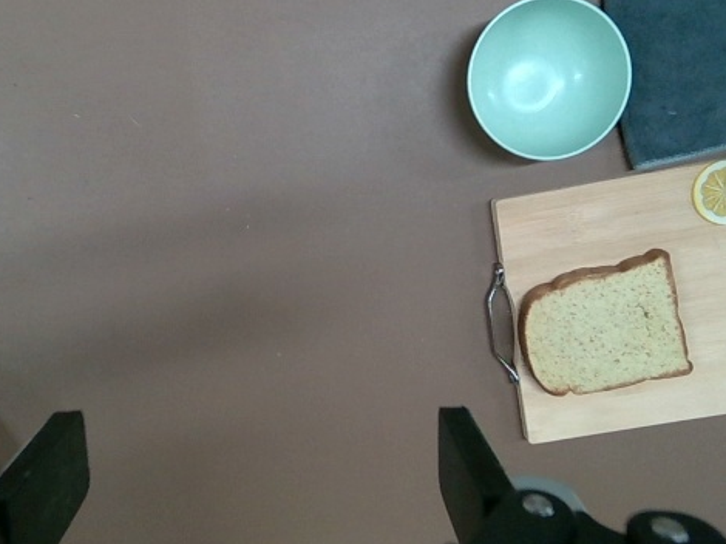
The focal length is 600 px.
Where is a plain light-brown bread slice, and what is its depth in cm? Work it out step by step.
Location: (600, 328)
Opposite edges: (521, 341), (677, 310)
Apparent size = sqrt((677 - 521)^2 + (341 - 310)^2) = 159 px
True size: about 14.3 cm
Distance = focal length * true size / apparent size = 600 * 14.3 / 159 = 54.0 cm
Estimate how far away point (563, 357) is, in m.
0.540
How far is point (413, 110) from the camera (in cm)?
54.5
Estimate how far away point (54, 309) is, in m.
0.572
